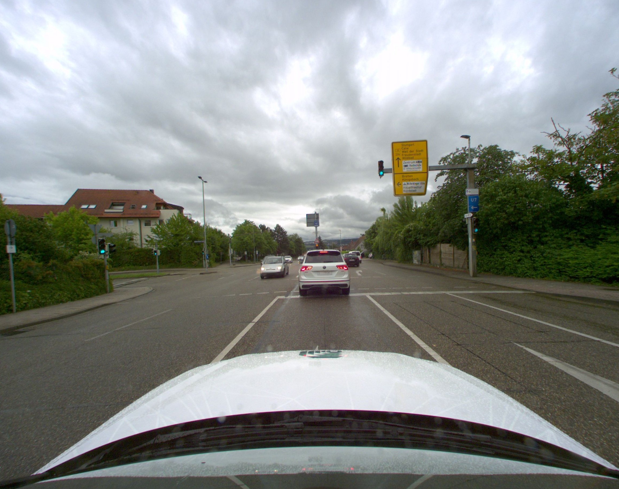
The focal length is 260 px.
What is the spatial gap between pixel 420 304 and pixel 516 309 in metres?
2.27

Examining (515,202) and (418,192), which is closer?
(515,202)

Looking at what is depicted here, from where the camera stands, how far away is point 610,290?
8.33 m

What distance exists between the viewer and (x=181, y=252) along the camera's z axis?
131ft

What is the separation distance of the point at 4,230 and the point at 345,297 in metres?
13.3

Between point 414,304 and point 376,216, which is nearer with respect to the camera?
point 414,304

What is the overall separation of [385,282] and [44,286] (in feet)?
46.1

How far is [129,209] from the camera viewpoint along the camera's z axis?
46.2m

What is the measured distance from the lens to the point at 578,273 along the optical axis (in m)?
10.5

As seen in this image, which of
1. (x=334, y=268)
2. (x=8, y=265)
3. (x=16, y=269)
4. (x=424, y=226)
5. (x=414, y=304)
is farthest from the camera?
(x=424, y=226)

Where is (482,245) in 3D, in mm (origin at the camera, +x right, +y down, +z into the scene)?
(10358, 99, 15188)

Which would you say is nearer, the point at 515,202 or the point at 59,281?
the point at 59,281

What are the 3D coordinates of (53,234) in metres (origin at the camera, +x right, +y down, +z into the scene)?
(-11.59, -0.41, 12.23)

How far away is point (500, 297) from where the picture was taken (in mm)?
8070

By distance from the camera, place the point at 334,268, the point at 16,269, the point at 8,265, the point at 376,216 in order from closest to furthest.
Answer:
the point at 334,268
the point at 8,265
the point at 16,269
the point at 376,216

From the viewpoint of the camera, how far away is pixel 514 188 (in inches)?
480

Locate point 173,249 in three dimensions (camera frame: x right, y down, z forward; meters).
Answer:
(-20.55, 0.78, 40.24)

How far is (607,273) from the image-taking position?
379 inches

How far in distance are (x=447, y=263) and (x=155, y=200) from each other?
164 feet

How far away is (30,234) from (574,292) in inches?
805

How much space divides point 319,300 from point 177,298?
626 centimetres

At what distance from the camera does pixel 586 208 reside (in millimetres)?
11847

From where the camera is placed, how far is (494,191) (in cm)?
1255
